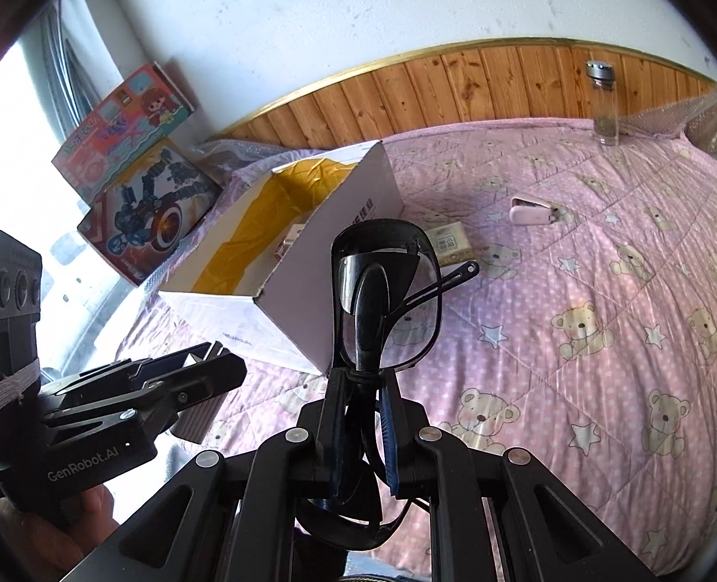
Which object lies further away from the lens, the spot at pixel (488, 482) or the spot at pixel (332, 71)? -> the spot at pixel (332, 71)
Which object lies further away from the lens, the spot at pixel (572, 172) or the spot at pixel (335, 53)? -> the spot at pixel (335, 53)
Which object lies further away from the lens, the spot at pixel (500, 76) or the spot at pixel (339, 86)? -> the spot at pixel (339, 86)
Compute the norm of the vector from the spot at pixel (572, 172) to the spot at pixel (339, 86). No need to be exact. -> 60 centimetres
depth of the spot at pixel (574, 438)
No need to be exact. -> 16 centimetres
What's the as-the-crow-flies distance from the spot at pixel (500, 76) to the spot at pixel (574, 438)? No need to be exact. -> 71 centimetres
